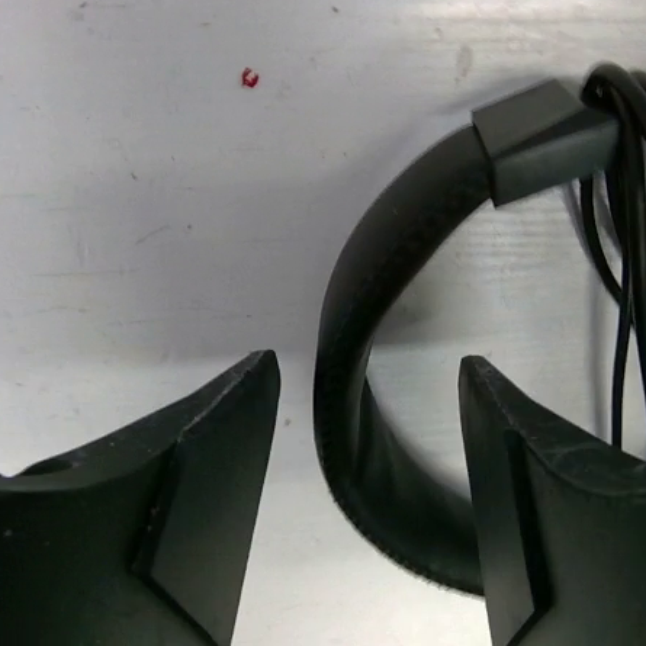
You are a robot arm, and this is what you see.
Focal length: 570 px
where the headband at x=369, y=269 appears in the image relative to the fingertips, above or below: Above.
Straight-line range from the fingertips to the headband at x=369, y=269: 3.8 centimeters.
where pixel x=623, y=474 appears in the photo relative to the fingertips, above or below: Below.
